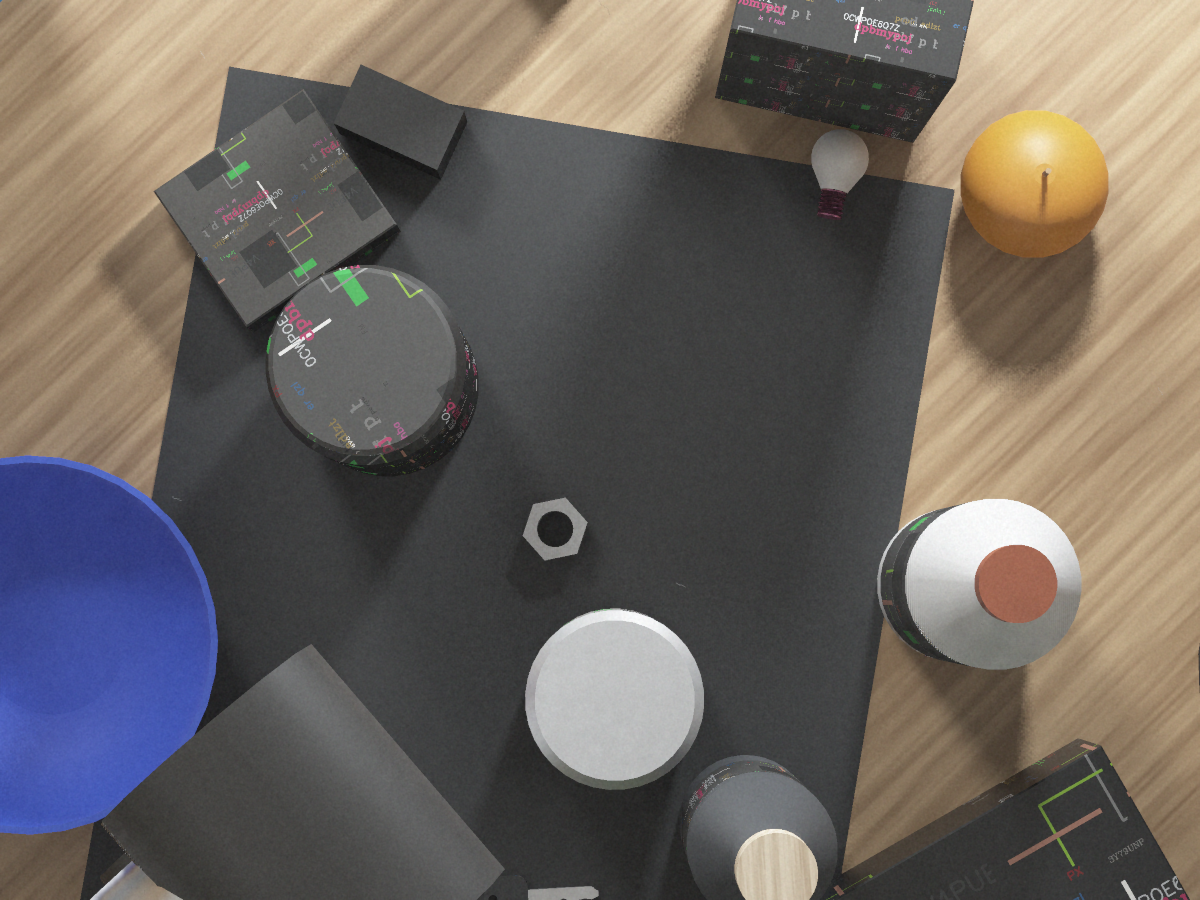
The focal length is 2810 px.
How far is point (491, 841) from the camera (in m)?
1.266
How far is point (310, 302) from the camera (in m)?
1.134
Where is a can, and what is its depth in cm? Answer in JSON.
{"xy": [614, 699], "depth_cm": 115.9}
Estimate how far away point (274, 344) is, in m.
1.133
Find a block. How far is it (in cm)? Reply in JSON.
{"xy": [400, 121], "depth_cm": 125.1}
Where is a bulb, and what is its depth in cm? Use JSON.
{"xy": [838, 168], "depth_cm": 125.6}
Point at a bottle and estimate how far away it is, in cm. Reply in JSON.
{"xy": [980, 584], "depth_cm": 107.2}
